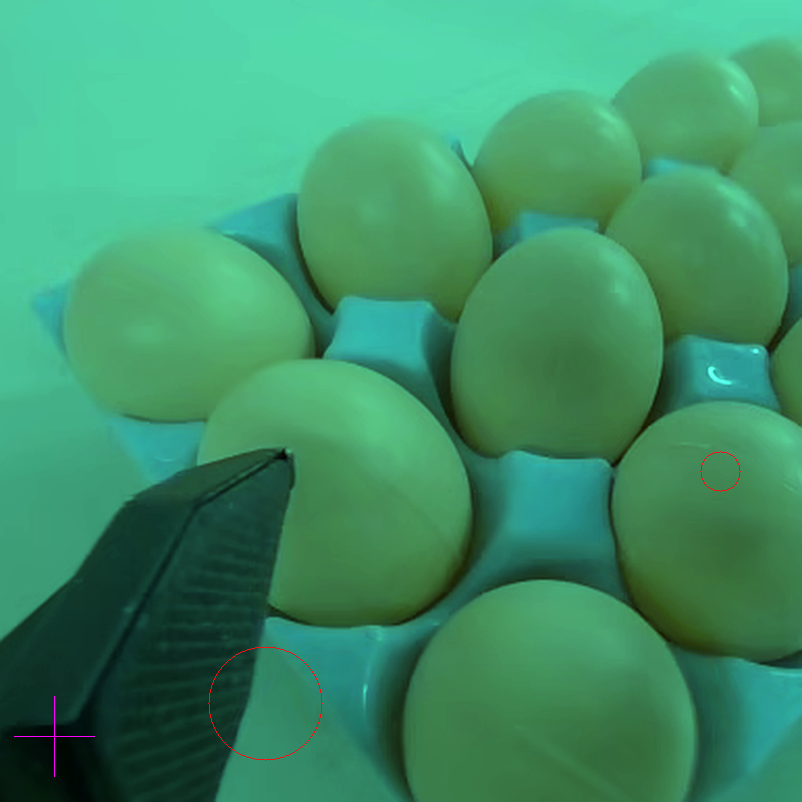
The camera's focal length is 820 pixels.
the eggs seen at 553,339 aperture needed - 36 mm
